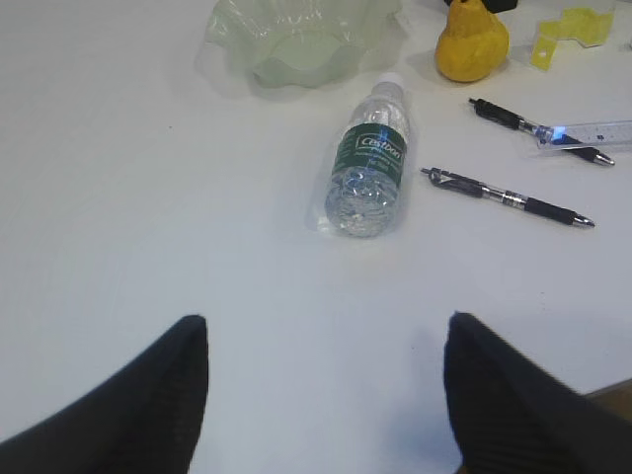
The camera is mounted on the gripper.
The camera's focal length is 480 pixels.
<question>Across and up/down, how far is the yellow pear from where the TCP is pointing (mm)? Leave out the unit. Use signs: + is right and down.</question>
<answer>151, -60</answer>
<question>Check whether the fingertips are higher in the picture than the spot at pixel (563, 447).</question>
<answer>yes</answer>
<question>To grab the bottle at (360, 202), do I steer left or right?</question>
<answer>right</answer>
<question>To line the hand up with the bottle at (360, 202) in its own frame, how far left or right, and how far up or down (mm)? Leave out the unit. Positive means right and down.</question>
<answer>31, 52</answer>
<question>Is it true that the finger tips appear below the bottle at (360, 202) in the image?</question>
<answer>yes</answer>
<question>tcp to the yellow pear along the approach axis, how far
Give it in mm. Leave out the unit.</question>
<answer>418</answer>
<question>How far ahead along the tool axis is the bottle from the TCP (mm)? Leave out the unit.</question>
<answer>262</answer>
